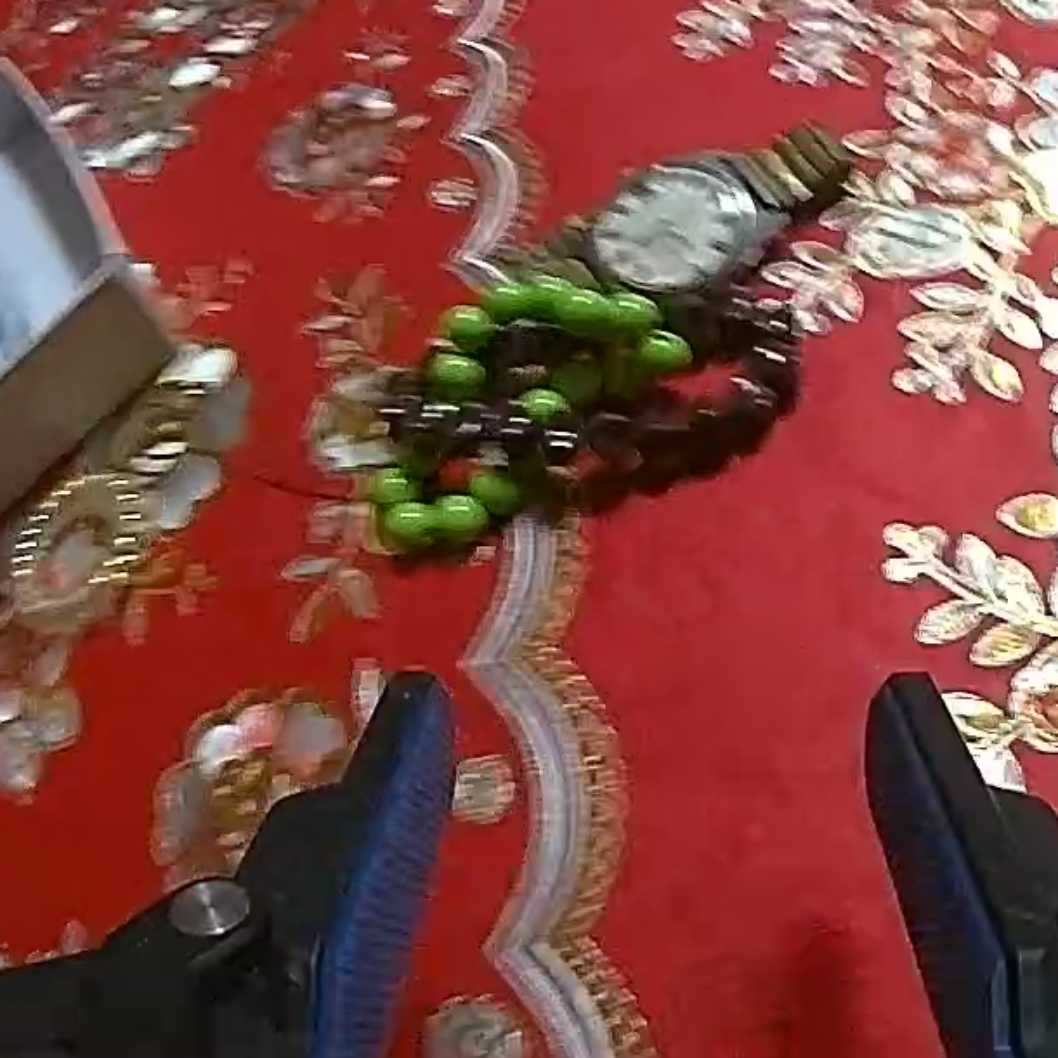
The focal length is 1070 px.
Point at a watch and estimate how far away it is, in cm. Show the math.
Location: (685, 222)
Edge pixels: (583, 252), (845, 185)
Span in the image = sqrt((845 - 583)**2 + (252 - 185)**2) = 270 px
True span ~ 6.0 cm
Depth = focal length * true span / span in the image = 1070 * 6.0 / 270 = 23.8 cm
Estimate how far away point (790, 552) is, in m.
0.187
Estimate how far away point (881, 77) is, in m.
0.255
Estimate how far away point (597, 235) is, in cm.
22.9
